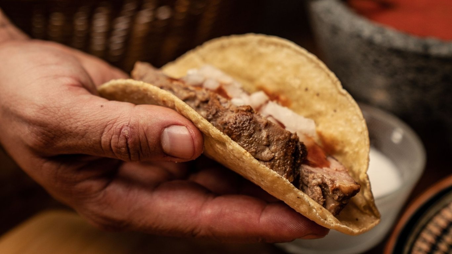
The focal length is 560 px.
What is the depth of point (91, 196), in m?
0.257
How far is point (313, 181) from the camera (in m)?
0.231
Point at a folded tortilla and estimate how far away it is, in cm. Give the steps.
Position in the image: (299, 97)
Edges: (177, 59), (379, 214)
Span in the image = √((379 - 177)² + (214 - 59)²) = 255 px
Actual span ≈ 11.6 cm
Distance from the camera = focal length · actual span / span in the image = 560 · 11.6 / 255 = 25.5 cm
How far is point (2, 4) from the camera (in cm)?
31.8
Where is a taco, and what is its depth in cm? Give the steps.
Position in the image: (259, 127)
Edges: (137, 63), (379, 213)
Span in the image = √((379 - 137)² + (213 - 63)²) = 285 px
Actual span ≈ 12.7 cm
Distance from the camera = focal length · actual span / span in the image = 560 · 12.7 / 285 = 25.0 cm
